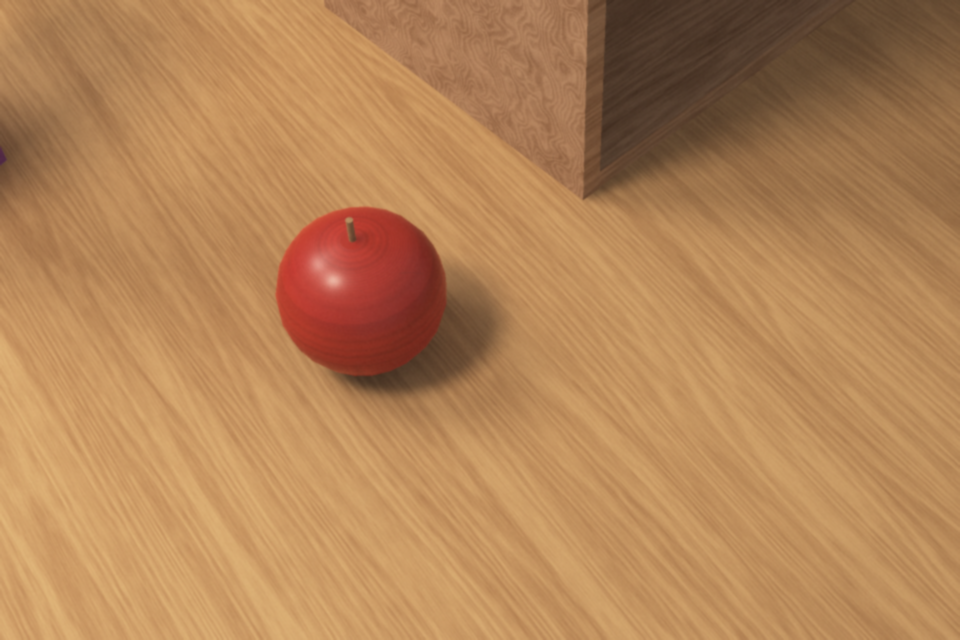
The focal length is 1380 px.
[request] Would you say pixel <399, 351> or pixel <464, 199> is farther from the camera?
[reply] pixel <464, 199>
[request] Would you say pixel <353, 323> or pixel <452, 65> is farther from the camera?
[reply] pixel <452, 65>
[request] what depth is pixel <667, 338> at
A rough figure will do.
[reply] roughly 51 centimeters
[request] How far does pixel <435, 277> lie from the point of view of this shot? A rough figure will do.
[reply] roughly 48 centimeters
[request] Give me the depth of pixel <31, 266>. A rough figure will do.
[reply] roughly 55 centimeters
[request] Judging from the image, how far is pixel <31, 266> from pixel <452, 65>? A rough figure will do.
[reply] roughly 19 centimeters
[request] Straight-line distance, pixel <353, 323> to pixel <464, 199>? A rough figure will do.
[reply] roughly 11 centimeters
